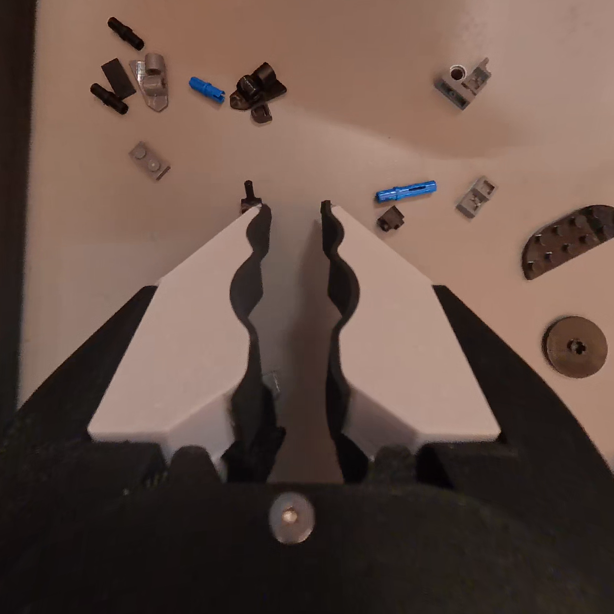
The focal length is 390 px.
is the point at (4, 353) behind the point at (405, 314) depth-wise
(Y/N)
=> Y
Compute the norm of the vector from the point at (399, 135) to the point at (437, 152).
=> 1.7 centimetres
distance the point at (405, 314) and the point at (4, 353)
=> 15.5 centimetres
Camera-to-point at (399, 135) range?
=> 15.7 centimetres
From the camera's point of view, is the point at (281, 145) more than 31 centimetres away? (Y/N)
=> N
